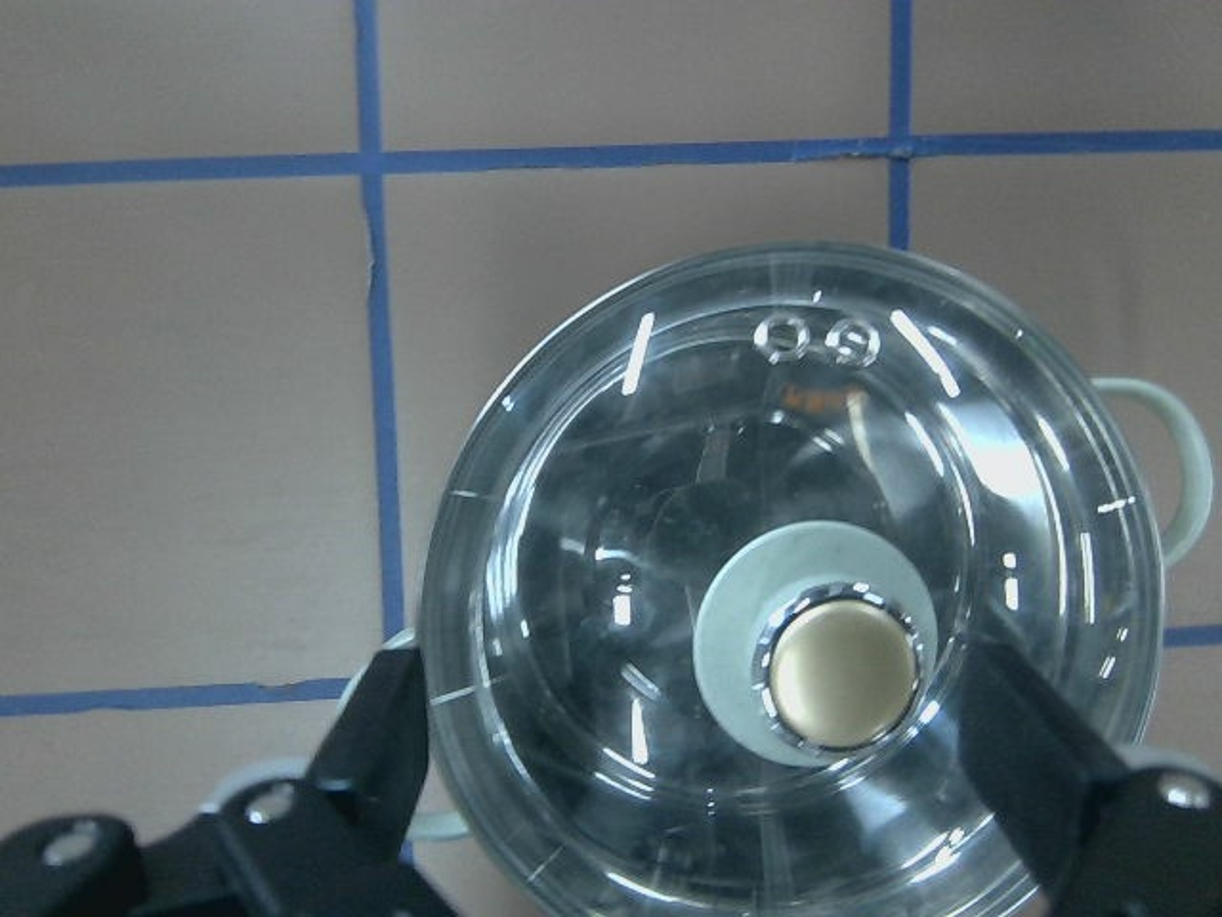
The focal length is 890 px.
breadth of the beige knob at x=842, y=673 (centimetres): 3.8
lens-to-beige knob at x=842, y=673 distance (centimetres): 22.6
